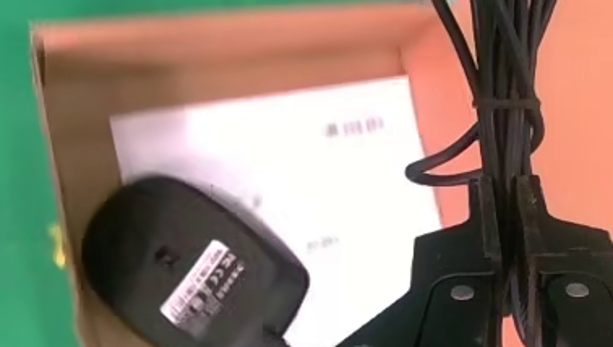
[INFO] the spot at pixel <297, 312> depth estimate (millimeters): 321
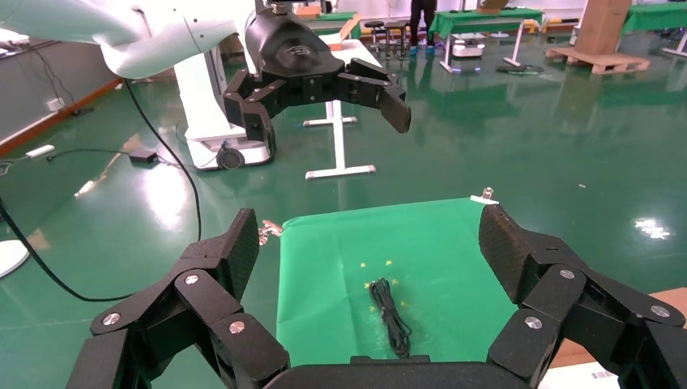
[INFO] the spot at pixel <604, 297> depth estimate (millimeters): 95
